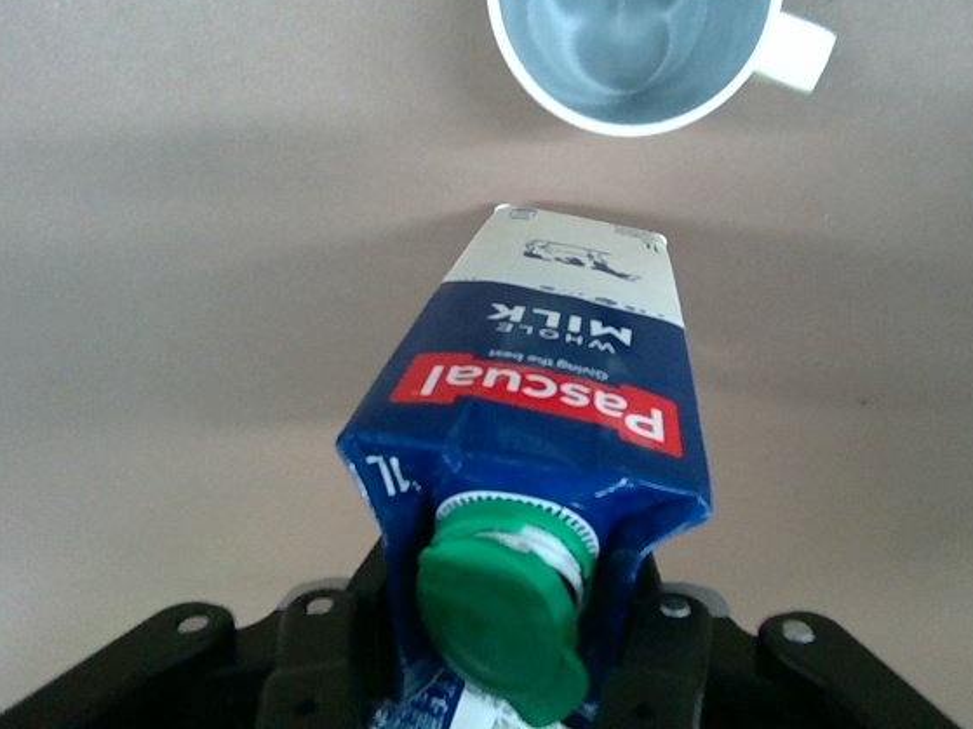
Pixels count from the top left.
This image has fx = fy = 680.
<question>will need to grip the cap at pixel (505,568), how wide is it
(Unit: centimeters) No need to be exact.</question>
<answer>3 cm.</answer>
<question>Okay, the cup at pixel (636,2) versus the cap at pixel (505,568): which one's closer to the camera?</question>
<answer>The cap.</answer>
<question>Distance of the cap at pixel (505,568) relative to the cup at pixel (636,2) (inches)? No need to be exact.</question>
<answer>9 in.</answer>
